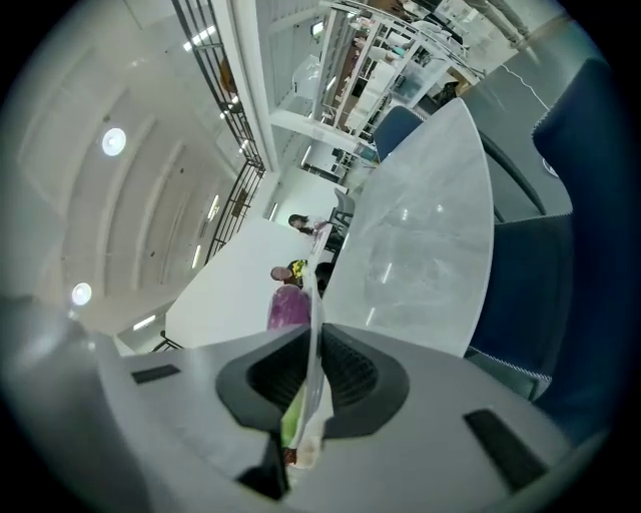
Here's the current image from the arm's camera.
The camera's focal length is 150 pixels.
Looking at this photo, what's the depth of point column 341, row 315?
54.4 centimeters.
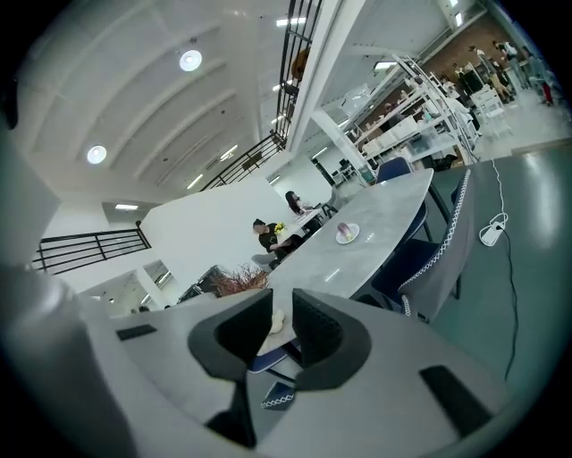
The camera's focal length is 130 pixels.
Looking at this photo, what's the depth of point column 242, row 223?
360.6 centimeters.
